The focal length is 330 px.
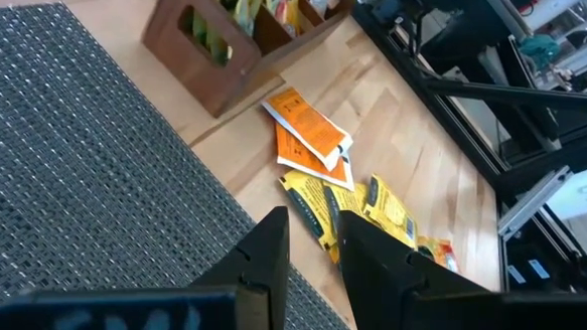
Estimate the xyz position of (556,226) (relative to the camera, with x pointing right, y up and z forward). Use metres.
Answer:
(0.506, -0.119, 0.630)

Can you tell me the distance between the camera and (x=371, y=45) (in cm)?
52.2

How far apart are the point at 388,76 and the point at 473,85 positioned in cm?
13.7

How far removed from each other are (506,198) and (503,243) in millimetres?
116

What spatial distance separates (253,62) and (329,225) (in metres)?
0.135

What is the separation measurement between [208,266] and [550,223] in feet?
2.241

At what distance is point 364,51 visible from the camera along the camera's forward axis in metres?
0.492

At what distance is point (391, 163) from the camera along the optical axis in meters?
0.382

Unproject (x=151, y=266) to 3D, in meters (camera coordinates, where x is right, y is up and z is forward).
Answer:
(-0.073, -0.052, 0.165)

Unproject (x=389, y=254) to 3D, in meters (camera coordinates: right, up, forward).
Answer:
(0.022, -0.020, 0.075)

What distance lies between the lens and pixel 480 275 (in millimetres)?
394

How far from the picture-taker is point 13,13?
18.0 cm

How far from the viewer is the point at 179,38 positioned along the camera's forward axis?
0.216 meters

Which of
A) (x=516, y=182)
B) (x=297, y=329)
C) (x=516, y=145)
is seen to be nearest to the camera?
(x=297, y=329)

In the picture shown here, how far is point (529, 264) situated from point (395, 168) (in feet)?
1.390

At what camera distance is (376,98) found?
0.440 meters

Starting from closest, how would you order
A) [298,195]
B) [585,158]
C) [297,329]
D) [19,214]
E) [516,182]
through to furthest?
[19,214]
[297,329]
[298,195]
[585,158]
[516,182]

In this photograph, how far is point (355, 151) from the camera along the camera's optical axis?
34.5 cm

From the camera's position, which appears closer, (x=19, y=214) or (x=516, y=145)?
(x=19, y=214)

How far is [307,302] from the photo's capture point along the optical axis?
217mm

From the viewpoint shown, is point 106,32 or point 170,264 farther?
point 106,32

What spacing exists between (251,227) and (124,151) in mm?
90

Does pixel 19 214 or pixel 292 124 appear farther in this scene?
pixel 292 124
